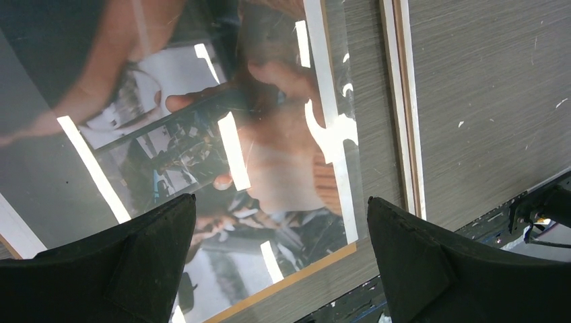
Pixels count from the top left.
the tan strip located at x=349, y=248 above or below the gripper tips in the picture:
below
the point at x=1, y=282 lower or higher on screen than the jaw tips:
lower
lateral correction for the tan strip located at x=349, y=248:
right
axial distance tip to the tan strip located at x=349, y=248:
76 mm
